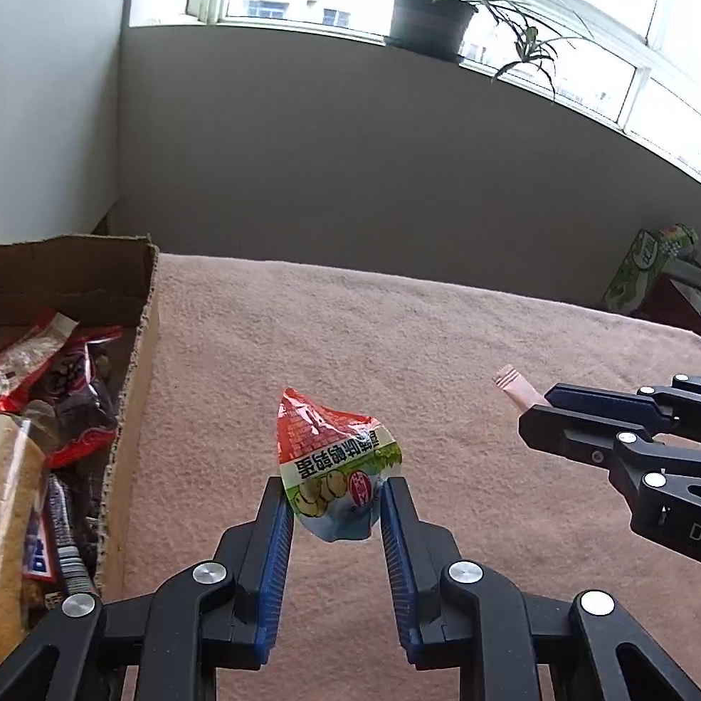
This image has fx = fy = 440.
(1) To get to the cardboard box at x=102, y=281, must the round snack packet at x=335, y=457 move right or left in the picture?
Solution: Left
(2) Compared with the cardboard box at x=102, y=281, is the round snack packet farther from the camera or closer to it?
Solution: Closer
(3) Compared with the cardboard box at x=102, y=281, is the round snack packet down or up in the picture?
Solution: Down
